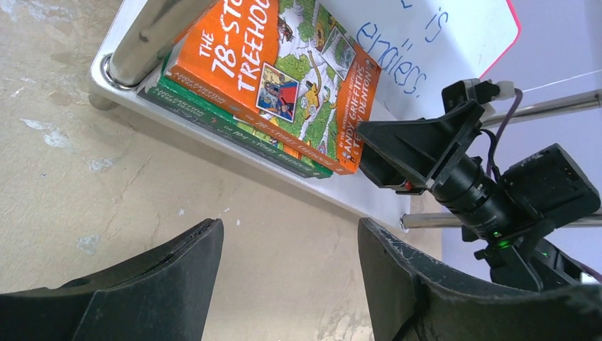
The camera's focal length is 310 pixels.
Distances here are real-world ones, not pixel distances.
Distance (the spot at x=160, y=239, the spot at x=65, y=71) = 17 cm.
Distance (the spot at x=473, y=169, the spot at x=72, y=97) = 38 cm.
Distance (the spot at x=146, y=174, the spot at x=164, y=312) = 25 cm.
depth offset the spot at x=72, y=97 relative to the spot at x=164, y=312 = 18 cm.
